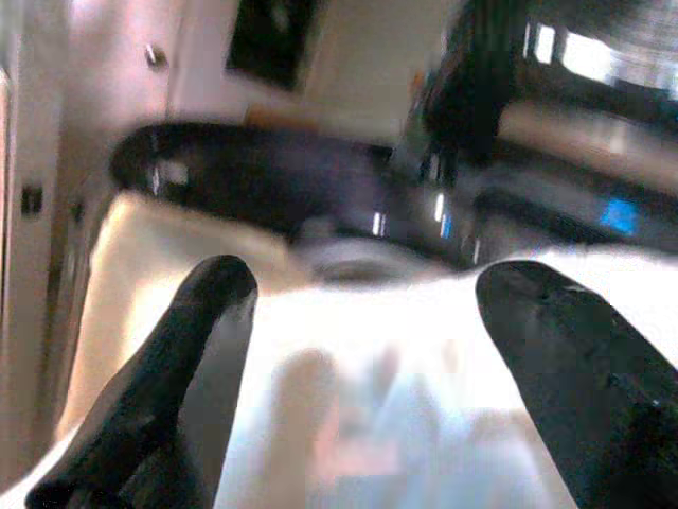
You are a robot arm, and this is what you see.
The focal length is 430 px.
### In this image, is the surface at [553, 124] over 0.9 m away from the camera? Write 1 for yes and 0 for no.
0

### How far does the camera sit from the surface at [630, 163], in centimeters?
40.6

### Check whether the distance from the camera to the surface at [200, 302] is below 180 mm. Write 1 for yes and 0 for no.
1

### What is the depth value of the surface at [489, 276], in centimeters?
10.1

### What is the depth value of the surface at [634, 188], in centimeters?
40.8

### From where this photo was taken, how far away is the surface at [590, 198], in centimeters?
43.0

